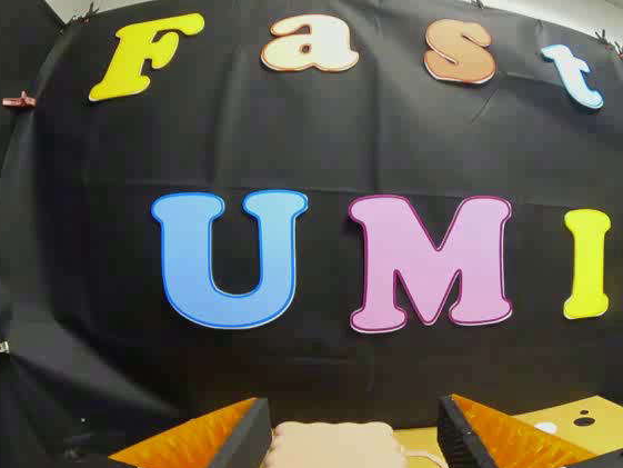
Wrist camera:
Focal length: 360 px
Measured from the camera, the closer of pixel (614, 18) and pixel (412, 322) is pixel (412, 322).
Measured from the camera, the closer of pixel (119, 408) and pixel (616, 430) is pixel (616, 430).
Pixel (204, 375) is at a depth of 75.5 centimeters.
The estimated distance from pixel (119, 408) to pixel (616, 430) is 124.3 centimeters.
Pixel (204, 372) has a depth from the camera of 75.4 centimeters.
From the lens, pixel (439, 141) is about 73.7 centimeters away.
The distance separating pixel (204, 372) and pixel (204, 375) is roughly 0.7 centimeters.
In the real scene, pixel (412, 322) and pixel (439, 141) are separated by 45.2 centimeters, point to point.
